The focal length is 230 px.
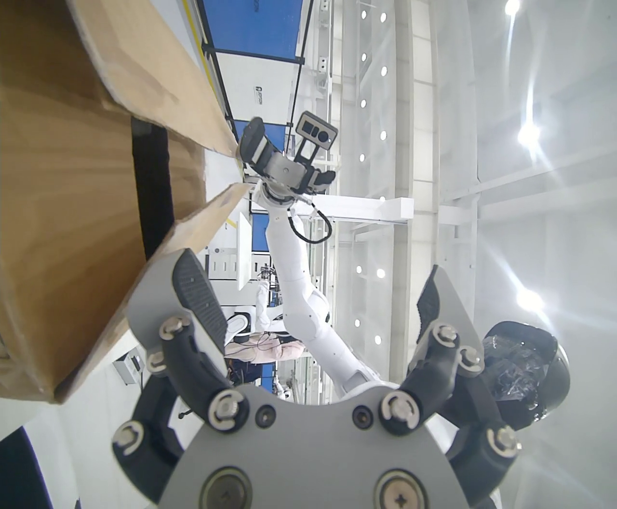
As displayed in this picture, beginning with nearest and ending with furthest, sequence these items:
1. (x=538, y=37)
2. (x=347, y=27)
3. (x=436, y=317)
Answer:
(x=436, y=317) → (x=538, y=37) → (x=347, y=27)

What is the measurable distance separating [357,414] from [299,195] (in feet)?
1.181

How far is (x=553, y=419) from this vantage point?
2.517m

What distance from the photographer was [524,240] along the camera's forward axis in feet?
11.372

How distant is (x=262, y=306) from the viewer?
2.039m

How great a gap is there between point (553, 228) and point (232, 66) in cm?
479.0

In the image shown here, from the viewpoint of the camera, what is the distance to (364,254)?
6.602 m

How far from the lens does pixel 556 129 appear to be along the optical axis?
9.303 ft

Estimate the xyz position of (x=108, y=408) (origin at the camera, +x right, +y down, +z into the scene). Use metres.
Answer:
(-1.183, 0.876, 1.224)

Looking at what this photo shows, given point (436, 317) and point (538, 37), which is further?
point (538, 37)

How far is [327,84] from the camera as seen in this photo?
567.1 cm

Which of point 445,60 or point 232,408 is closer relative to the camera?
point 232,408

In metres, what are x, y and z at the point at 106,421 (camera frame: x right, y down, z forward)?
(-1.183, 0.948, 1.203)

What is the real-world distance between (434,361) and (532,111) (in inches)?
192.39

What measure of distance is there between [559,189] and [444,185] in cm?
214.5

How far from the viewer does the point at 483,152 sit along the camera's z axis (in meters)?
3.966

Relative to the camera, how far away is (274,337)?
2.146 metres

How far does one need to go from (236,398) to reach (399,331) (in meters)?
5.735

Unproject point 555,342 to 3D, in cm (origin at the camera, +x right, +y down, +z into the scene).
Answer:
(46.8, 17.1, 41.0)

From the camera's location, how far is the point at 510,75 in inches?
129.85

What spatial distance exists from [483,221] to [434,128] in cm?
231.9

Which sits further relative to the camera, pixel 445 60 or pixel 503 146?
pixel 445 60

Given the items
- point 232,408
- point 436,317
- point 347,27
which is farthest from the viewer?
point 347,27
